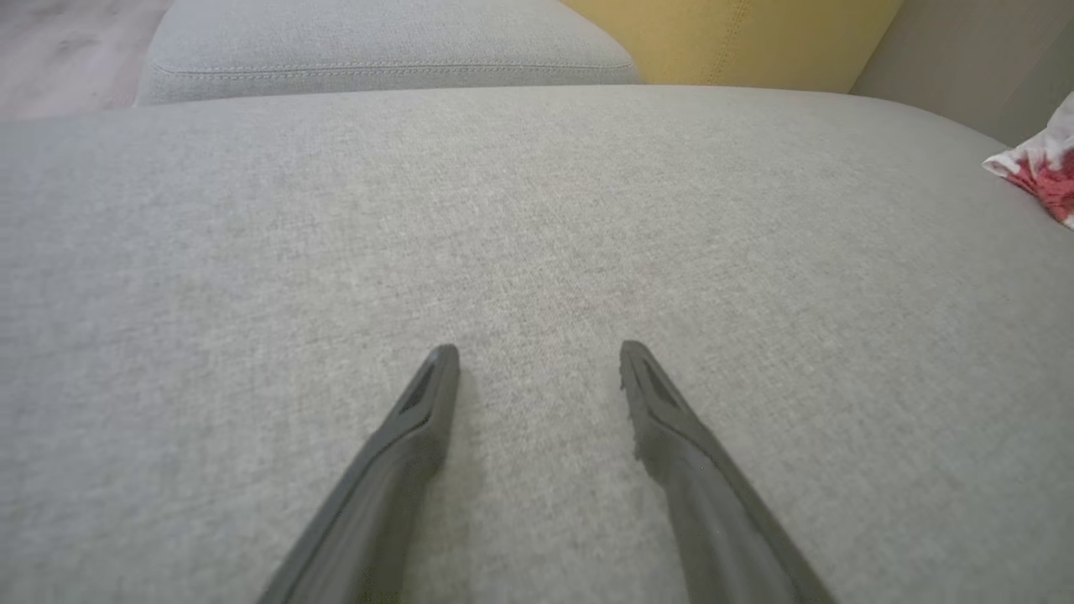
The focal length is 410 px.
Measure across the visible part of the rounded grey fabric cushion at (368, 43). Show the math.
True span ≈ 49.6 cm
Endpoints: (149, 53), (604, 33)
Span in pixels = √((604 - 149)² + (53 - 33)²) = 455 px
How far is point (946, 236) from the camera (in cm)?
18.8
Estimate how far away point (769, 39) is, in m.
0.470
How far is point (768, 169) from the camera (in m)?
0.206
